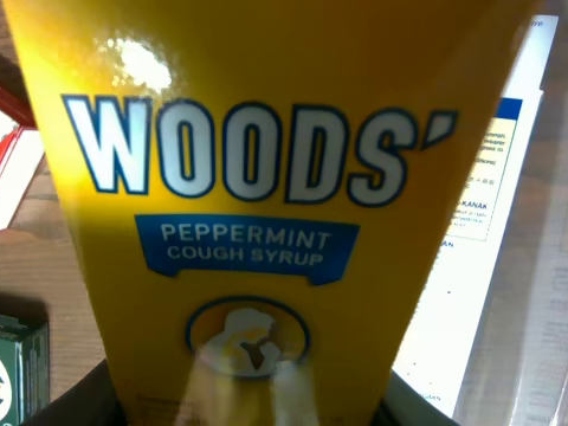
Prompt: Which one is closer to the lens, the point at (x=14, y=398) or the point at (x=7, y=155), in this image? Answer in JSON.
Response: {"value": "point at (x=7, y=155)"}

Prompt: Estimate the camera's range to the point at (x=11, y=187). Answer in inches. Answer in JSON.
Response: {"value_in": 7.3}

Prompt: Which is the far one, the point at (x=524, y=252) or the point at (x=391, y=356)? Answer in JSON.
Response: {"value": "point at (x=524, y=252)"}

Prompt: What distance separates the point at (x=0, y=228) from the camera in inches? Answer in JSON.
Response: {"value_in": 7.9}

Prompt: Give me the range from the camera to the point at (x=495, y=365). Answer in inches. Answer in JSON.
Response: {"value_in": 7.7}

